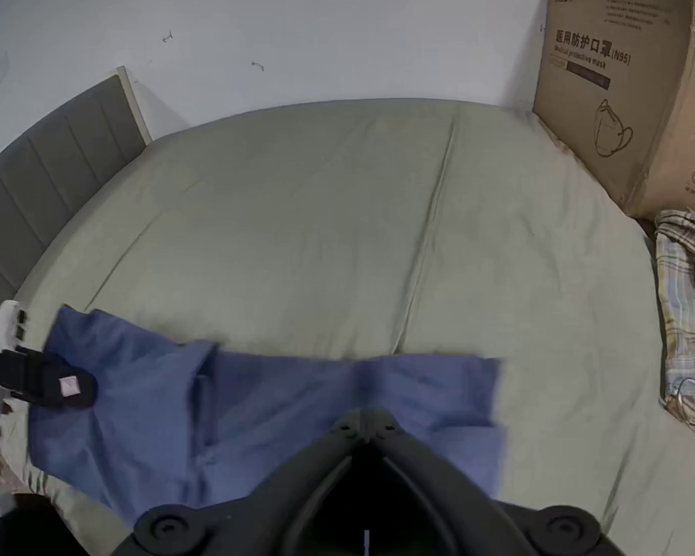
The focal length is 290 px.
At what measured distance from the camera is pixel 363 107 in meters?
0.756

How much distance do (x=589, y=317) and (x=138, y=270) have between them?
0.624m

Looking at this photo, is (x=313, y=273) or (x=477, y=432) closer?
(x=477, y=432)

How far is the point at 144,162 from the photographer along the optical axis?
77.6 cm

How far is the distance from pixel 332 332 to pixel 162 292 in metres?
0.250

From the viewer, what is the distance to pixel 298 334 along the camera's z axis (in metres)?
0.277

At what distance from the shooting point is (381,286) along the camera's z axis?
12.01 inches

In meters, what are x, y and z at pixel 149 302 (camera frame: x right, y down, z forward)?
(-0.271, 0.030, 0.334)

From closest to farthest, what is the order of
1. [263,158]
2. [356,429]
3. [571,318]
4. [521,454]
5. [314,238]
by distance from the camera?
[356,429]
[521,454]
[571,318]
[314,238]
[263,158]

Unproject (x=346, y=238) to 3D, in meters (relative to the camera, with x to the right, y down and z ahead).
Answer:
(-0.002, -0.050, 0.362)

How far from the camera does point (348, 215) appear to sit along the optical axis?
39.5cm

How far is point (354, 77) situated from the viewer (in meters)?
0.804

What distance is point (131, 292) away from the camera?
353 mm

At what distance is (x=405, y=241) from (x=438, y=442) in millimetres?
238

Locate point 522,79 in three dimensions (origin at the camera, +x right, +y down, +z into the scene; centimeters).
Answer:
(56.3, -67.1, 69.0)

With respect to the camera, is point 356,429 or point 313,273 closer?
point 356,429

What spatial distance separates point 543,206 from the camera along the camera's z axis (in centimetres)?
37.7

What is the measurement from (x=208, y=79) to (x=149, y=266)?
86.1 cm

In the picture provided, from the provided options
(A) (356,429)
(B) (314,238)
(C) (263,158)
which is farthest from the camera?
(C) (263,158)

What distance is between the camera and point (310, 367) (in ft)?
0.810

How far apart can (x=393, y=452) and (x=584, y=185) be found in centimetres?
62.2

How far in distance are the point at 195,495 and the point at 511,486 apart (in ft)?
0.847

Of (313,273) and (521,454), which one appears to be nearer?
(521,454)
